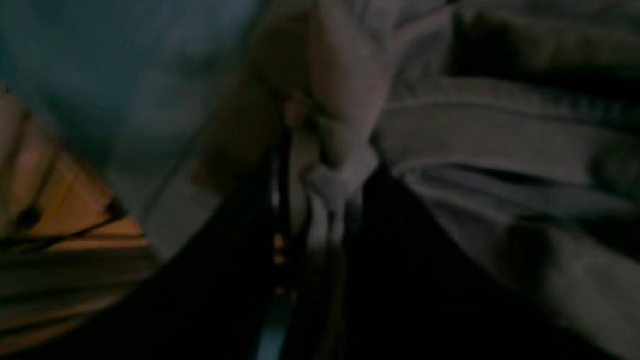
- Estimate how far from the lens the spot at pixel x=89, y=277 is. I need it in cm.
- The spot at pixel x=89, y=277 sits about 29.3 cm away.
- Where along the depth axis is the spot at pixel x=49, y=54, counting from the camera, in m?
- Somewhere near 0.310 m.
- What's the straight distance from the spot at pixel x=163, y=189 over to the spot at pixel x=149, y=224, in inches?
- Close to 1.0 in.
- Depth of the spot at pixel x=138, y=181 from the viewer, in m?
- Approximately 0.272 m.
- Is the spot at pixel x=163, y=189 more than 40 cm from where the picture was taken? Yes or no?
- no
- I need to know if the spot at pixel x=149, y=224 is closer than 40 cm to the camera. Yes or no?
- yes
